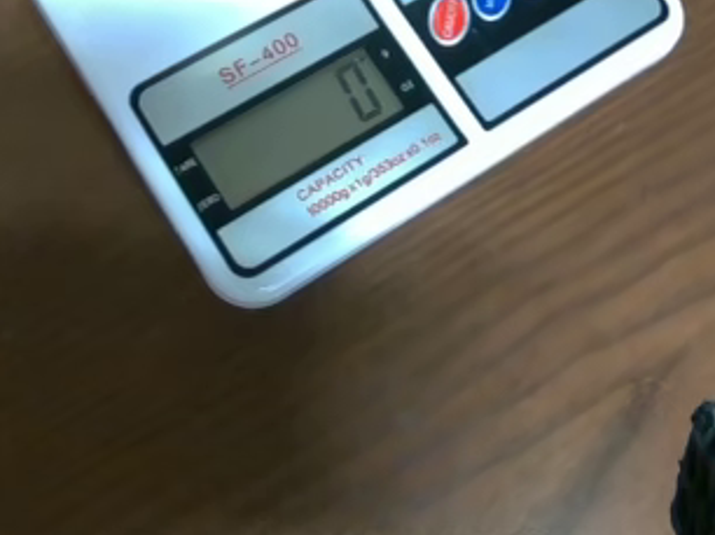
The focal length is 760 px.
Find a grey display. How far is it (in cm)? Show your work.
Position in the image: (330, 108)
Endpoints: (210, 177), (382, 78)
Apparent size = sqrt((382 - 210)^2 + (177 - 78)^2) = 198 px
True size ≈ 5.1 cm
Depth = focal length * true size / apparent size = 760 * 5.1 / 198 = 19.6 cm
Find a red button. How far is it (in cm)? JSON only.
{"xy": [449, 10], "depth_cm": 20.2}
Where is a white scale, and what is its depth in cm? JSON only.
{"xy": [323, 59], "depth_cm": 19.5}
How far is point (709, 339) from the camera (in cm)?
19.4
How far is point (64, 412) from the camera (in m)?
0.18
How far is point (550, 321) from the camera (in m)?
0.19
